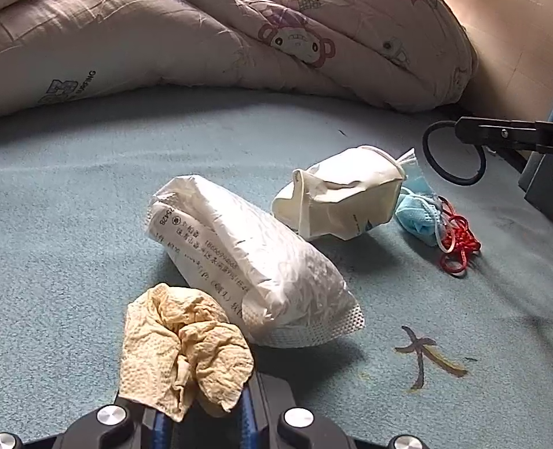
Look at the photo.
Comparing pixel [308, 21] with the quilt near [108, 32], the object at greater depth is pixel [308, 21].
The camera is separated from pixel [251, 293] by twelve centimetres.
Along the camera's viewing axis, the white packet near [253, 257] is twelve centimetres out.
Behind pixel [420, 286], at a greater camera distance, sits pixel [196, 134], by nine centimetres.
